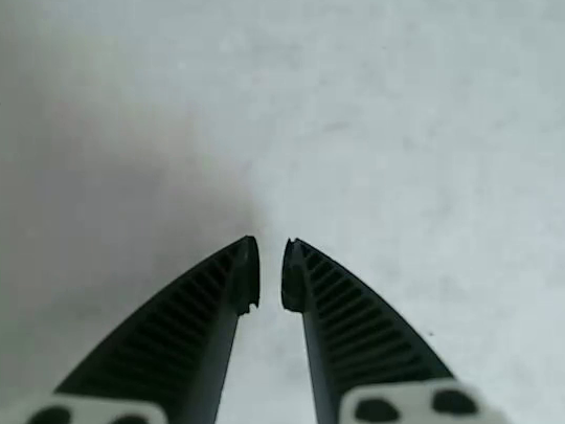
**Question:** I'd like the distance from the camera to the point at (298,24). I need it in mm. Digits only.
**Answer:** 160

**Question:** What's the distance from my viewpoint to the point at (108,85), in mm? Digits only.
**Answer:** 148

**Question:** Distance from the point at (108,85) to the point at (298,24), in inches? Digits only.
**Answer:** 2.6

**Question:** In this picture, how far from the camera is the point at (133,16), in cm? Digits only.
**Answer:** 15.0

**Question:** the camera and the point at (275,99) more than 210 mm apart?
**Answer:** No.

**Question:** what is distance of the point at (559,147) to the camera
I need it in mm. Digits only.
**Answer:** 179

